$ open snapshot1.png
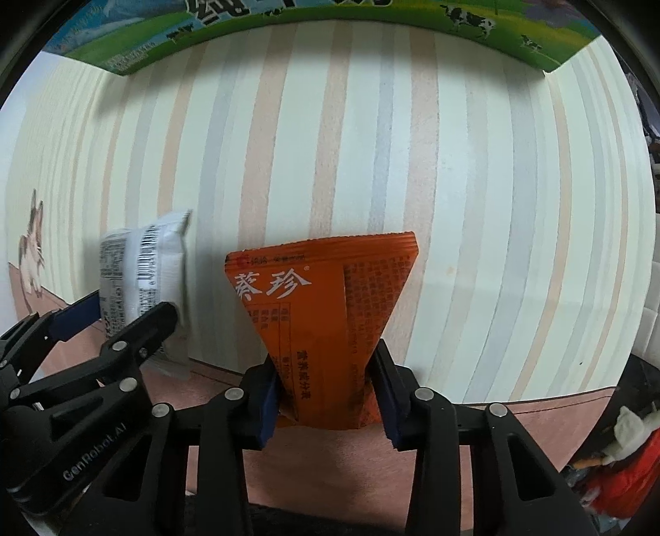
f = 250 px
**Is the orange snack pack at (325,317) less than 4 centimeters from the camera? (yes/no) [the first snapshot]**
no

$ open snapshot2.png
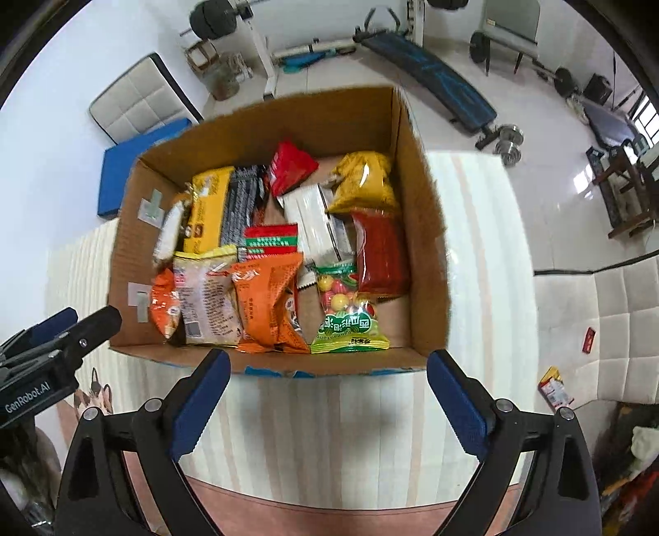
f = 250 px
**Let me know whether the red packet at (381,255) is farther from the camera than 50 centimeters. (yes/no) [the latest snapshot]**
no

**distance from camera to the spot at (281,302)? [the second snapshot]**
22.8 centimeters or so.

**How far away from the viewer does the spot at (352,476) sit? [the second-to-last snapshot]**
It's 15.9 centimeters away.

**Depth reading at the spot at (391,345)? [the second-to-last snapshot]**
That's 13.1 centimeters.

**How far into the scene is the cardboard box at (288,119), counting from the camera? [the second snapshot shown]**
22.6 centimeters or so.

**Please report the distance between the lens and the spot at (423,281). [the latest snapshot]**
About 20.6 centimeters.

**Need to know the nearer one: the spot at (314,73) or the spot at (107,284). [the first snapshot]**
Going with the spot at (314,73).

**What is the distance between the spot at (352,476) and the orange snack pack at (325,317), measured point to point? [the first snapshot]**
16.4 centimeters

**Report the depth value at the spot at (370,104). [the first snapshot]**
Maybe 10.6 centimeters.

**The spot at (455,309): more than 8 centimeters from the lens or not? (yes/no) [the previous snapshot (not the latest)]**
yes

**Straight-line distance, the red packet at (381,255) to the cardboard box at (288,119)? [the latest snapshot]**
About 17.1 centimeters, straight-line.

